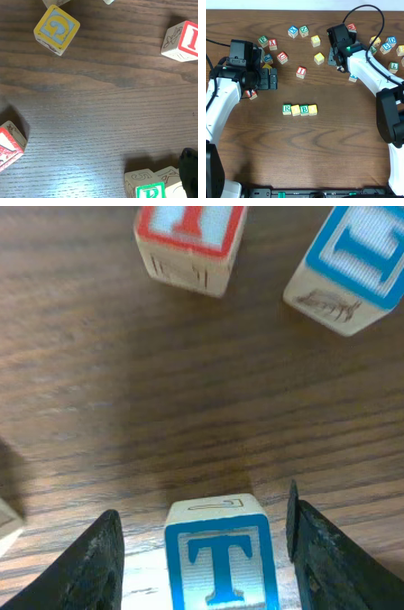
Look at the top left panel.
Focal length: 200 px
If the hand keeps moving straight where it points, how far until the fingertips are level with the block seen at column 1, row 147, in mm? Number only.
53
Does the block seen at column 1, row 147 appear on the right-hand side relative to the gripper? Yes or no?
No
